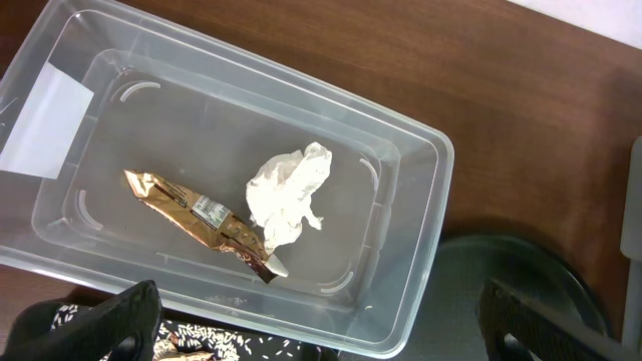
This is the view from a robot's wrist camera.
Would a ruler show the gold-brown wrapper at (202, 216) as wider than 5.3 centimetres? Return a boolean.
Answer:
False
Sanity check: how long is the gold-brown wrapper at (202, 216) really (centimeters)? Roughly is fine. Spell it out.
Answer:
Fourteen centimetres
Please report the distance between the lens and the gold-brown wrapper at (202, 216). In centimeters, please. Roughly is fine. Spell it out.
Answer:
Thirty centimetres
